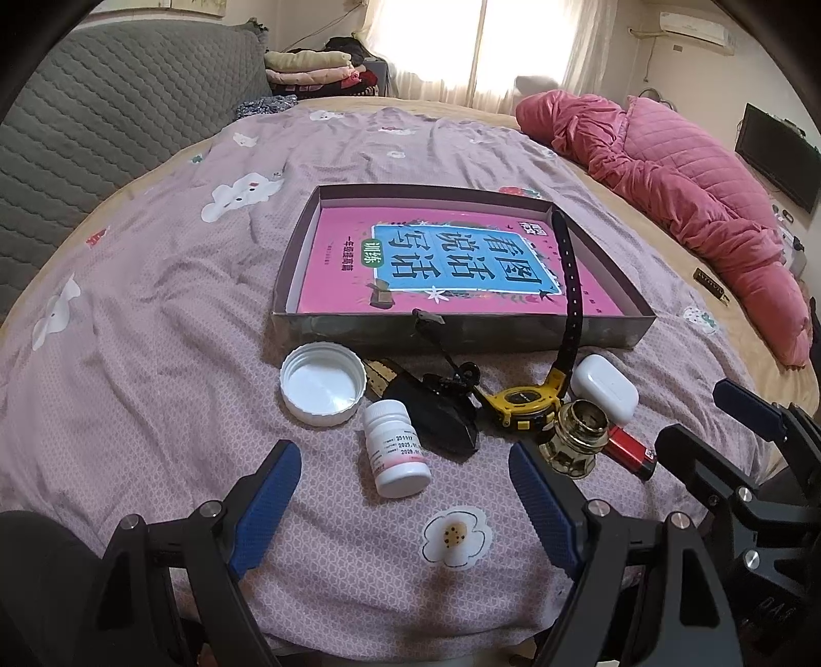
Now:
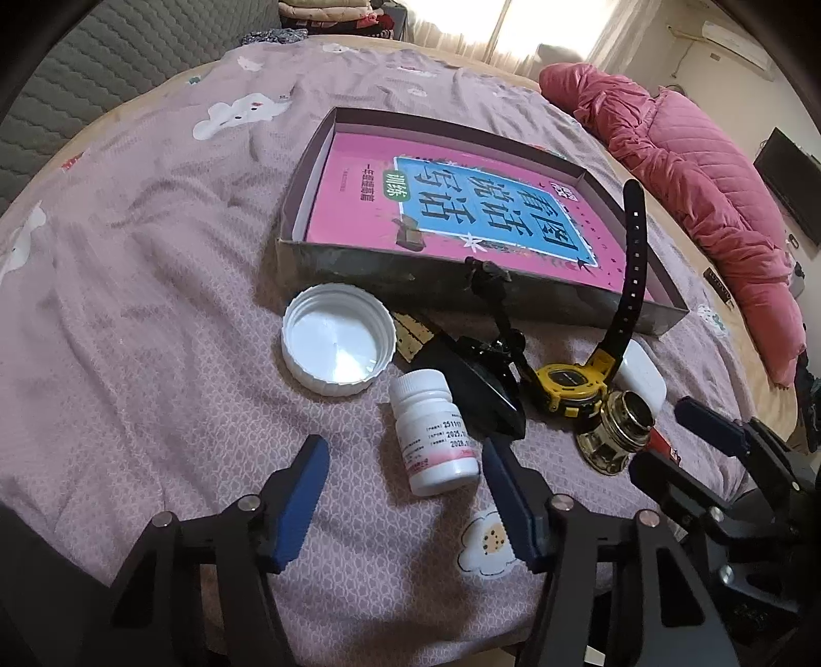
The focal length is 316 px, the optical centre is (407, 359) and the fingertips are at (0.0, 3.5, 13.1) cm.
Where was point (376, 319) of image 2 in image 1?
[352, 366]
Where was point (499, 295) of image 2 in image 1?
[437, 335]
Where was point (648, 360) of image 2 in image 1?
[616, 371]
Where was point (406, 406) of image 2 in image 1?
[371, 428]
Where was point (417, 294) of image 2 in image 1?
[388, 344]
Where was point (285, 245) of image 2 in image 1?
[278, 316]
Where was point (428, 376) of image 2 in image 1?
[388, 405]
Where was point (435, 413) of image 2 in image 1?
[391, 430]
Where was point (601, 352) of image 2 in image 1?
[555, 371]
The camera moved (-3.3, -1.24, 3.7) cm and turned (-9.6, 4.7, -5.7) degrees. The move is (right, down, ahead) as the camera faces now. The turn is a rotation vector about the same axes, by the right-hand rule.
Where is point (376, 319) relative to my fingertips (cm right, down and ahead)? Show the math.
In image 1: (352, 366)
Lens distortion: small
With the camera's turn undone = (352, 366) rotated by (9.6, -4.7, 5.7) degrees = (326, 305)
Parallax in x = 326 − 376 = -50 px
Pixels from centre = 326 − 407 = -81 px
Depth = (focal length × move right − pixels from centre × move ahead) ÷ parallax = (316 × (-3.3) − (-81) × 3.7) ÷ (-50) = (-1042.8 − (-299.7)) ÷ (-50) = -743.1 ÷ (-50) = 14.9 cm
Right of the camera = (x − centre x) × depth ÷ focal length = (376 − 407) × 14.9 ÷ 316 = -1.5 cm
Down from the camera = (y − centre y) × depth ÷ focal length = (319 − 359) × 14.9 ÷ 316 = -1.9 cm
From the fingertips = (right, down, depth) − fingertips = (-1.5, -1.9, 14.9) − (0.0, 3.5, 13.1) = (-1.5, -5.4, 1.8) cm
Would closing now pinch that exact spot? no
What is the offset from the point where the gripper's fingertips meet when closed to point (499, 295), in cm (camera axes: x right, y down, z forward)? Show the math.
In image 1: (437, 335)
Lens distortion: small
With the camera's turn undone = (437, 335) rotated by (9.6, -4.7, 5.7) degrees = (416, 283)
Parallax in x = 416 − 499 = -83 px
Pixels from centre = 416 − 407 = 9 px
Depth = (focal length × move right − pixels from centre × move ahead) ÷ parallax = (316 × (-3.3) − 9 × 3.7) ÷ (-83) = (-1042.8 − 33.3) ÷ (-83) = -1076.1 ÷ (-83) = 13.0 cm
Right of the camera ≈ 3.9 cm
Down from the camera ≈ -2.7 cm
From the fingertips = (right, down, depth) − fingertips = (3.9, -2.7, 13.0) − (0.0, 3.5, 13.1) = (3.9, -6.2, -0.1) cm
Would closing now pinch that exact spot? no
